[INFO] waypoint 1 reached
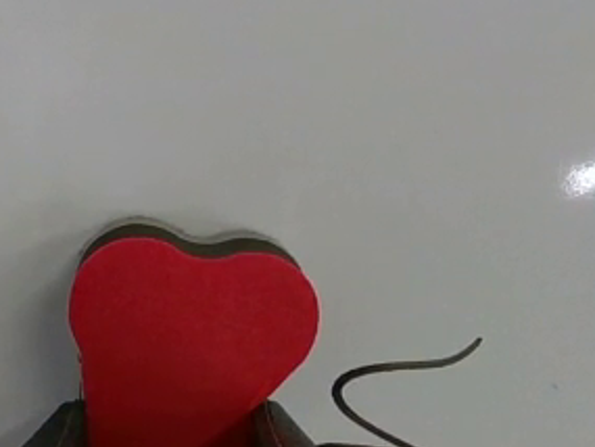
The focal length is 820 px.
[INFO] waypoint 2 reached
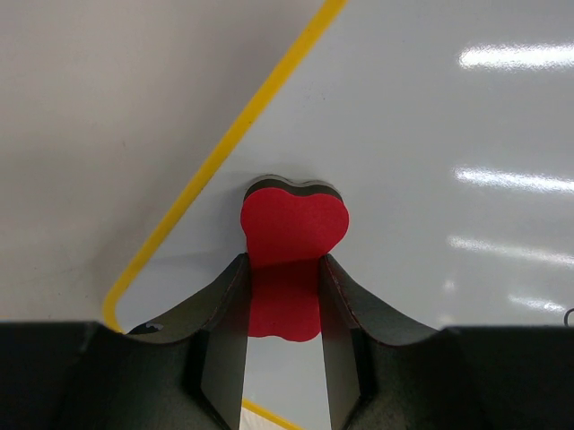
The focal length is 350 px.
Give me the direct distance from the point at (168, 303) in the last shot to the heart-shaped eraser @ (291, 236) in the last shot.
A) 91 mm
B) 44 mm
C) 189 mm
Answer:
A
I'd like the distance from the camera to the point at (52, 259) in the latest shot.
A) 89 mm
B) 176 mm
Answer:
B
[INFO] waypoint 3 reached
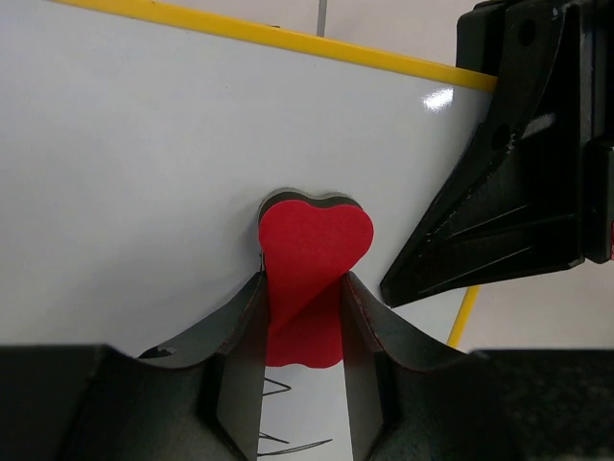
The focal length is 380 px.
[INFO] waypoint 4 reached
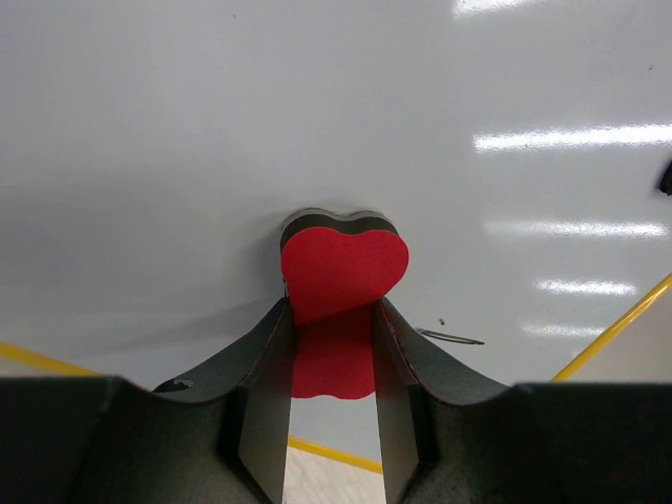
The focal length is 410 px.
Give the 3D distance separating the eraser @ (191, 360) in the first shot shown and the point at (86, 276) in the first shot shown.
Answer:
20 mm
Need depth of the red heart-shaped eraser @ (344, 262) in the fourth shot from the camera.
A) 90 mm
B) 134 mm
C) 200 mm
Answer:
B
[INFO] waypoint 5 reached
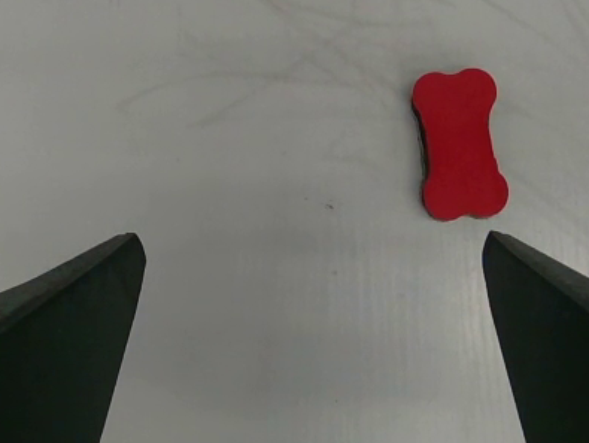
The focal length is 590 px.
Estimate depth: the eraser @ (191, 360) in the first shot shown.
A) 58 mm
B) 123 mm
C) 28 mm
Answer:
B
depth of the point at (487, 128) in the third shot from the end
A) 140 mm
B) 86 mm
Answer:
A
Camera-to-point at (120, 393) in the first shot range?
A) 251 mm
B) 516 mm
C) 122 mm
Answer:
C
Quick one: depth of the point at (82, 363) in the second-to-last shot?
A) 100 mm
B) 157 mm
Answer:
B
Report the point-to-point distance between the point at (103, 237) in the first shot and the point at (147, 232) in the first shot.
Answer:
8 mm
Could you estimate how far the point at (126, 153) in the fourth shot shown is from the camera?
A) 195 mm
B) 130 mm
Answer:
B
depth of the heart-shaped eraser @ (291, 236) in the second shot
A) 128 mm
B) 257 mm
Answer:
A
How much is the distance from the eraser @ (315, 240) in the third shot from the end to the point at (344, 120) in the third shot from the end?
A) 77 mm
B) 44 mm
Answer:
B
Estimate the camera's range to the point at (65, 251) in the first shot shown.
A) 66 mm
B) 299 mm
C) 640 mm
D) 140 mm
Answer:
D
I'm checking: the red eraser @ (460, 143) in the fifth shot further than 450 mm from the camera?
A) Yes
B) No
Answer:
B
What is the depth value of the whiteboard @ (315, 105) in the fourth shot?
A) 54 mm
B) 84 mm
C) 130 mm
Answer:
C
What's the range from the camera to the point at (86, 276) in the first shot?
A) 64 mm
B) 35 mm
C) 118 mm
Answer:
C
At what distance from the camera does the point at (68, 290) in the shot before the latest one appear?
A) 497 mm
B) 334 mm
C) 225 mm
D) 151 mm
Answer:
D
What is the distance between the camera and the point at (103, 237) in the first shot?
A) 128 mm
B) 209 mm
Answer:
A
